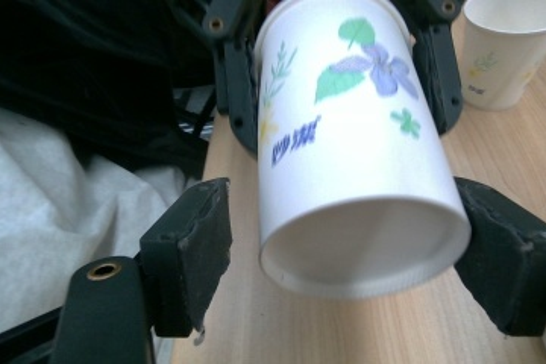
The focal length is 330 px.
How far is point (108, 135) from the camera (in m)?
0.29
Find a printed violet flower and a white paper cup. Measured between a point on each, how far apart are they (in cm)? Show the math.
Printed violet flower: pixel (389, 73), depth ~ 9.7 cm
White paper cup: pixel (361, 102), depth ~ 8.9 cm
Gap in the image plane ~ 1.4 cm
Depth gap = 9.7 - 8.9 = 0.8 cm
Straight-line distance = sqrt(gap in the image plane**2 + depth gap**2) = sqrt(1.4**2 + 0.8**2) = 1.6 cm
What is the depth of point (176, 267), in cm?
6.5
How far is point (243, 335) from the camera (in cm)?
21.6
